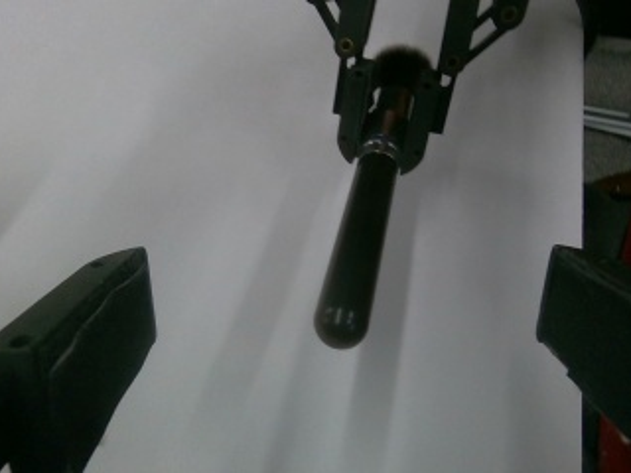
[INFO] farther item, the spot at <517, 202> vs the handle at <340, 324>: the spot at <517, 202>
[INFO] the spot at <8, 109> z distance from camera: 27.2 cm
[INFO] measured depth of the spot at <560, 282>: 8.9 cm
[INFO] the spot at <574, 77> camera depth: 29.3 cm
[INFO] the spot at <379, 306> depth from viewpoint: 20.5 cm
